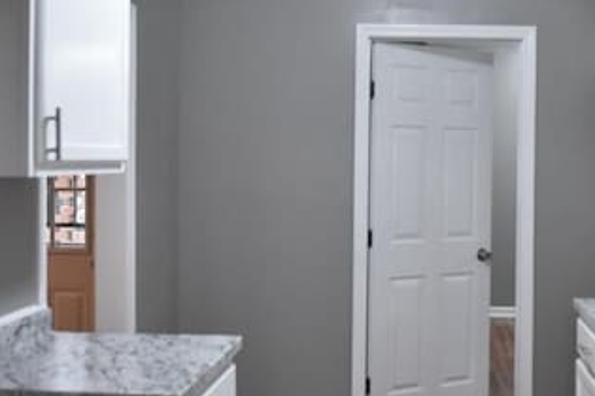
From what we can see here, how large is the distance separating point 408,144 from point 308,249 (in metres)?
0.75

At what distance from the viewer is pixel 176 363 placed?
2066mm

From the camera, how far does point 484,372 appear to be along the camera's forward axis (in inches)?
163

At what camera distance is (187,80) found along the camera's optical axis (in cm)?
388

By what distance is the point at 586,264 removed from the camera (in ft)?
12.0

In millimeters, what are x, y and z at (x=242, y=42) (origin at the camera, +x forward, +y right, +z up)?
(3831, -272, 794)

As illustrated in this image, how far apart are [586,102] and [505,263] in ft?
10.9

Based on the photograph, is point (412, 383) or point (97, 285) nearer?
point (97, 285)

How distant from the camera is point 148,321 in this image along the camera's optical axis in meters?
3.47

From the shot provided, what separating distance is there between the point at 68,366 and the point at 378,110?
7.13 ft

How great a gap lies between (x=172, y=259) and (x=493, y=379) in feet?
8.13

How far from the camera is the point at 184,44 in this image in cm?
387

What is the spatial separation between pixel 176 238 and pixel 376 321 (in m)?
1.10

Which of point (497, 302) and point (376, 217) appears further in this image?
point (497, 302)

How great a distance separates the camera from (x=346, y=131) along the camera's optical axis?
378 cm

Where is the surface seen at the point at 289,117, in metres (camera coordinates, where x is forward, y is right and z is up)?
(3.81, -0.03, 0.41)

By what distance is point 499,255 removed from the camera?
22.0ft

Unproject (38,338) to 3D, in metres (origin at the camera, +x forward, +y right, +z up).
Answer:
(2.37, -0.77, -0.42)

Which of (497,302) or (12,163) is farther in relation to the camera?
(497,302)

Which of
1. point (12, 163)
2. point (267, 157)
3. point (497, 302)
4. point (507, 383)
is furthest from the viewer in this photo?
point (497, 302)

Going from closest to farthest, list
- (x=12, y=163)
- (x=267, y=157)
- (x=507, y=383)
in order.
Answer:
(x=12, y=163), (x=267, y=157), (x=507, y=383)

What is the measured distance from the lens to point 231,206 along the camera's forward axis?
3.87 meters

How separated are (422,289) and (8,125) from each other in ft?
8.56
